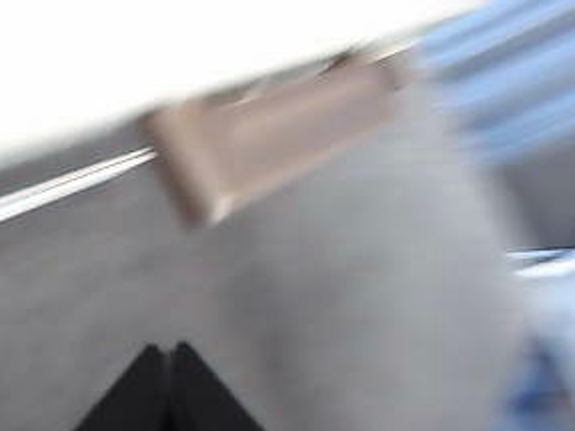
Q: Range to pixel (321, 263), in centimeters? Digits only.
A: 65.4
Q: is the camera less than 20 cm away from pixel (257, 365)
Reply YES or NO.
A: NO.
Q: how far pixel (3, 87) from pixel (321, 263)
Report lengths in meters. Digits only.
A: 0.526
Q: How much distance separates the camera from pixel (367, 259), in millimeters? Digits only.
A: 722
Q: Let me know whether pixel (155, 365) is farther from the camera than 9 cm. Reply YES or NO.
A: YES.
